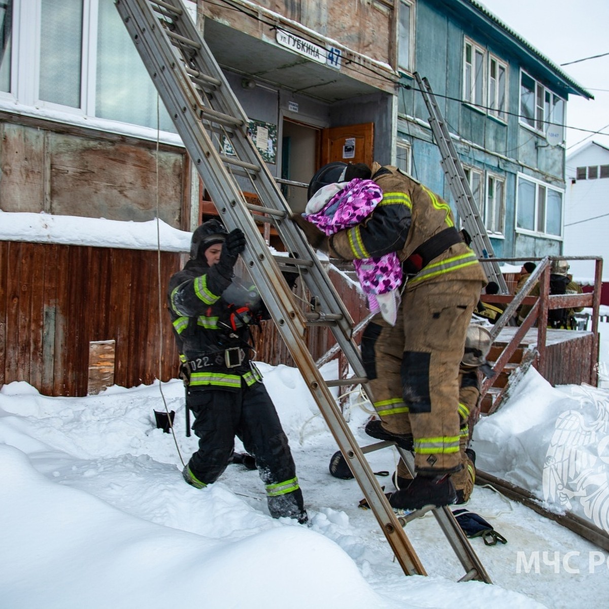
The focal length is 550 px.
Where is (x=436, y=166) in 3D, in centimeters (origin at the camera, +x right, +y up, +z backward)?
(323, 337, -1344)

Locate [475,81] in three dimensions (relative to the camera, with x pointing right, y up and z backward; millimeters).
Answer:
(4472, 5828, -14398)

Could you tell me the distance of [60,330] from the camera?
5.35 meters

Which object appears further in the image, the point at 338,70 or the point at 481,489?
the point at 338,70

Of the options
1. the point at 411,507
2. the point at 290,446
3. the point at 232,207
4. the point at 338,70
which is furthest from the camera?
the point at 338,70

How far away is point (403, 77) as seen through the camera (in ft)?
40.5

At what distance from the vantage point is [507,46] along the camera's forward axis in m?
15.4

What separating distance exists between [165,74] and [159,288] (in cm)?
208

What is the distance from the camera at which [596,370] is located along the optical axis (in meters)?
8.02

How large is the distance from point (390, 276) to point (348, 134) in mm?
8569

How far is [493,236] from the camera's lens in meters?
15.4

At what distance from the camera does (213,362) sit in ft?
11.4

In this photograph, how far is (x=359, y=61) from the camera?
9.48m

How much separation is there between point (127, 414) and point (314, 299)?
8.20 feet

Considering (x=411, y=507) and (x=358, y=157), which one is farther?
(x=358, y=157)

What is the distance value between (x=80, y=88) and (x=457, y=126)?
10.2m

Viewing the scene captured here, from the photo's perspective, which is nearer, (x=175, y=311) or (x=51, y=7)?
(x=175, y=311)

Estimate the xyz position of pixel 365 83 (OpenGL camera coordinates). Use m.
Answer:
(1.08, 3.90, -9.73)

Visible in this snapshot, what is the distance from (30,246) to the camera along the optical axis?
203 inches

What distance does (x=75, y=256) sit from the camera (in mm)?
5434

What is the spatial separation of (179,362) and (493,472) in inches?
136

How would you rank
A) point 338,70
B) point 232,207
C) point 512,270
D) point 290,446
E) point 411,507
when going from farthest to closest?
point 512,270 > point 338,70 > point 290,446 > point 232,207 > point 411,507

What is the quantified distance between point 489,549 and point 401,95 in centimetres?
1079
